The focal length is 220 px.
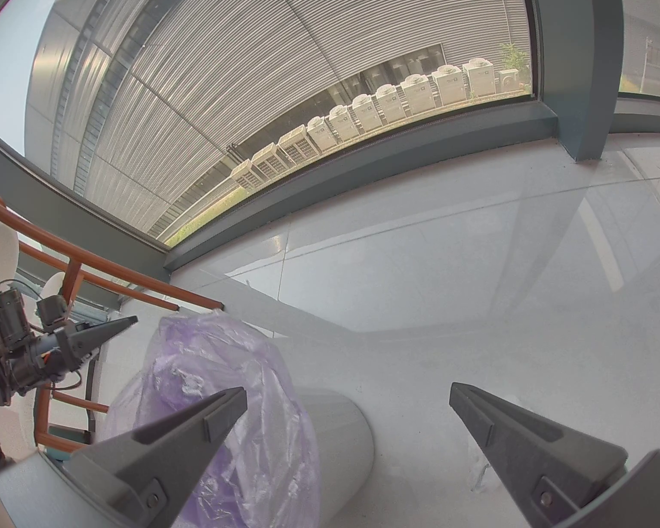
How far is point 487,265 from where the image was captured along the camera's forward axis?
0.900 ft

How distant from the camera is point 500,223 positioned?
0.285 meters

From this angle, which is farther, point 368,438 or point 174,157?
point 174,157

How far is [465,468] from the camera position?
0.179 m

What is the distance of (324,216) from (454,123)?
0.343 m

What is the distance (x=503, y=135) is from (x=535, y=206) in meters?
0.165

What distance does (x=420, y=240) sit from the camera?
35.0cm

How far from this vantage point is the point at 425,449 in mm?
217

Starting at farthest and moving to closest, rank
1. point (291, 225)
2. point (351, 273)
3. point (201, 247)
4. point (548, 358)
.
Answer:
point (201, 247)
point (291, 225)
point (351, 273)
point (548, 358)

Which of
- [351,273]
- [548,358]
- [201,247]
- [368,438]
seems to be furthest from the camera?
[201,247]

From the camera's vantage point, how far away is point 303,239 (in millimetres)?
510

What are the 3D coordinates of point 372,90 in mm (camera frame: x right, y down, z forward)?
(91, -410, 447)

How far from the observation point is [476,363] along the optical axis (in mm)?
232

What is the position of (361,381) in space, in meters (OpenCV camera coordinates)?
(0.045, 0.176, 0.306)

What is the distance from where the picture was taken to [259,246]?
0.603 m

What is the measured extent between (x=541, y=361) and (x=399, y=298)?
0.218 m

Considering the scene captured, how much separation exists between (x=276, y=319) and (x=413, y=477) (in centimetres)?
37.1

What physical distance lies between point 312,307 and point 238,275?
0.295 m

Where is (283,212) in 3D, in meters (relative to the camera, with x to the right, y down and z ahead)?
(-0.126, -0.137, 0.590)

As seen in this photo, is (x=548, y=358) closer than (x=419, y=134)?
Yes

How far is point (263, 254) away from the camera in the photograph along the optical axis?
22.68 inches

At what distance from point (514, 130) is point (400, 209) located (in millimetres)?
282
